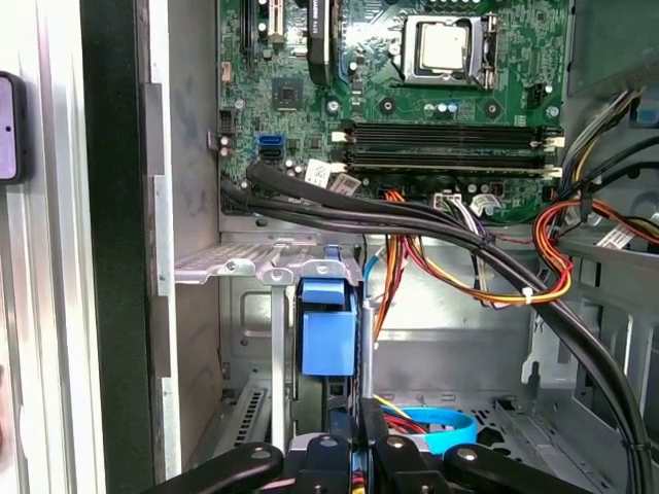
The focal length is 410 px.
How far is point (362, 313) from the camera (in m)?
0.17
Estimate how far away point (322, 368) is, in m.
0.17
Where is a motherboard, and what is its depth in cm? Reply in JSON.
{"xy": [422, 98], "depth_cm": 28.7}
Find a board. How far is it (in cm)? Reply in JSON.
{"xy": [531, 25], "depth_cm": 28.0}
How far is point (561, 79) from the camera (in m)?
0.29
